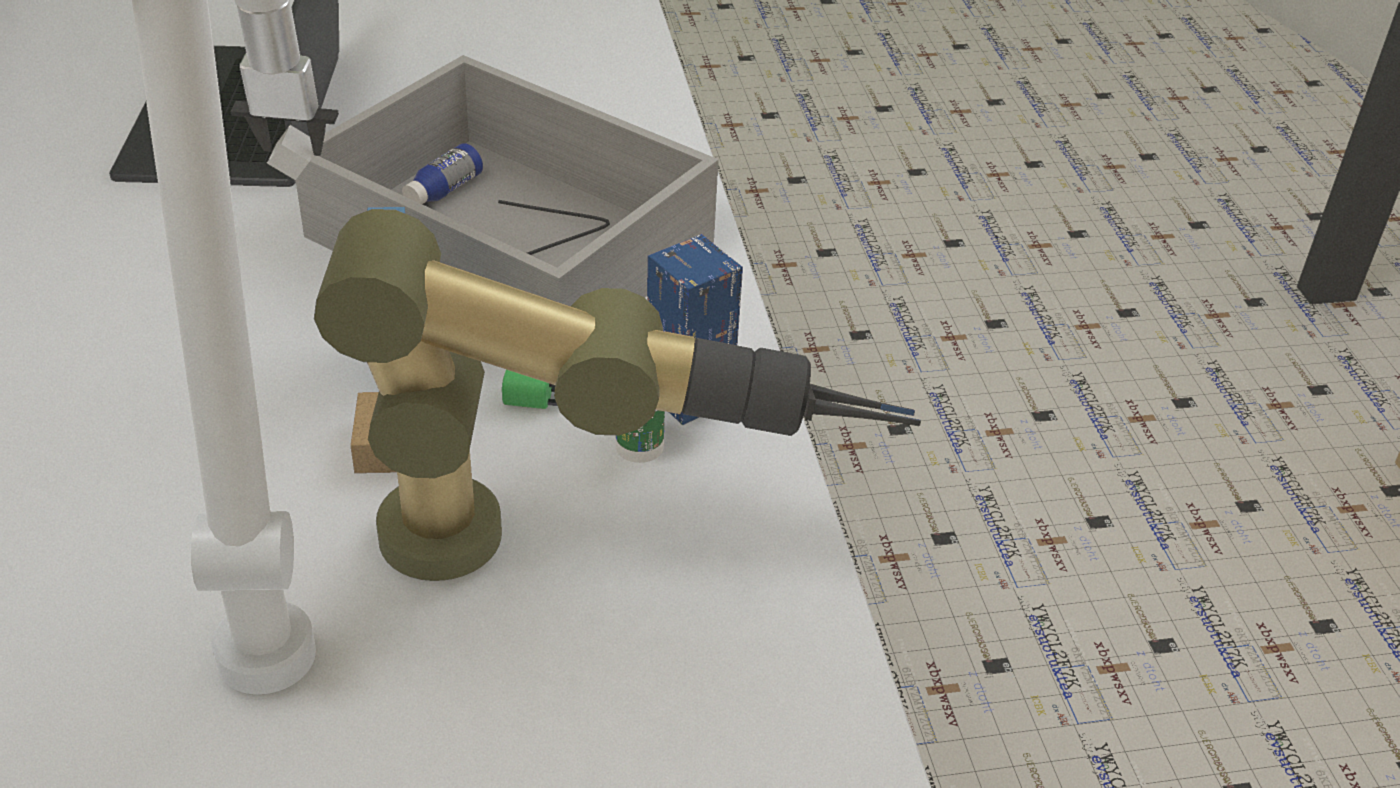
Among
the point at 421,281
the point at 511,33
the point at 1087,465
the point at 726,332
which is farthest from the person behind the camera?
the point at 1087,465

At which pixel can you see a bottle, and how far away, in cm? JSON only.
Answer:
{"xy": [444, 174], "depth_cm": 194.4}

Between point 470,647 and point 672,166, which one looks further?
point 672,166

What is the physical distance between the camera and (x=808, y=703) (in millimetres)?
1395

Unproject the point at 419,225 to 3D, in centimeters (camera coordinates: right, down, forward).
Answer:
(-24.1, -14.5, 134.1)

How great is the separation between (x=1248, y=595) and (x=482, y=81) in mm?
1482

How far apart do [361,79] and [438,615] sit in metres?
1.01

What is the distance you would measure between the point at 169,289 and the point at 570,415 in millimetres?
681

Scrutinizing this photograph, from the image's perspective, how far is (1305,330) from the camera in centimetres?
309.0

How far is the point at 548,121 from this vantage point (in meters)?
1.97

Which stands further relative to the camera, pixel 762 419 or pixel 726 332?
pixel 726 332

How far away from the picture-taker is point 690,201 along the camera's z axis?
1835 mm

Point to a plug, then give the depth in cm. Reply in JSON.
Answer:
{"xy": [526, 391], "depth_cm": 165.8}

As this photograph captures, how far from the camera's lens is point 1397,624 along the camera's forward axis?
2.51 m

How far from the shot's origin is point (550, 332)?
52.88 inches

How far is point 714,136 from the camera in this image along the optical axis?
3553mm

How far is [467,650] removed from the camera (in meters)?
1.43

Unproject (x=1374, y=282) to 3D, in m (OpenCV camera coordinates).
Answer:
(1.391, -0.230, 3.223)

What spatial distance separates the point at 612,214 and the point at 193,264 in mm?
846
